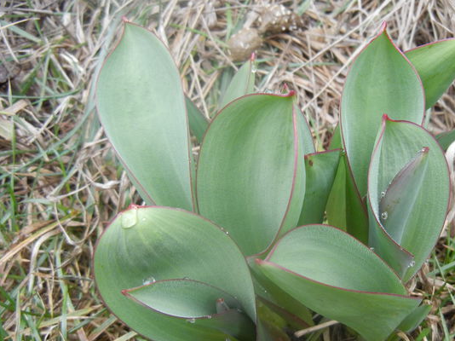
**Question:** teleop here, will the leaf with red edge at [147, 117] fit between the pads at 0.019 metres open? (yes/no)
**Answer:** No

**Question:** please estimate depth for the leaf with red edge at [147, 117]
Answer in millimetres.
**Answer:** 390 millimetres

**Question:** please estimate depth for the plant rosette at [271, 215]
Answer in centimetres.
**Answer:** 36.9 centimetres

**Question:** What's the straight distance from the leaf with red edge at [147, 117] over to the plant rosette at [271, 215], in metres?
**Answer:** 0.088 metres

